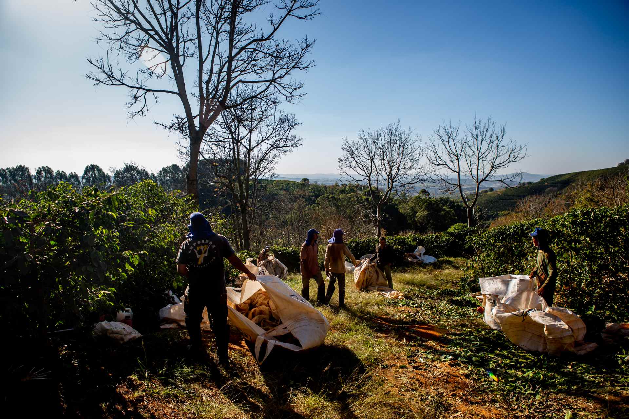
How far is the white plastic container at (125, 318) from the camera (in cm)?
444.1
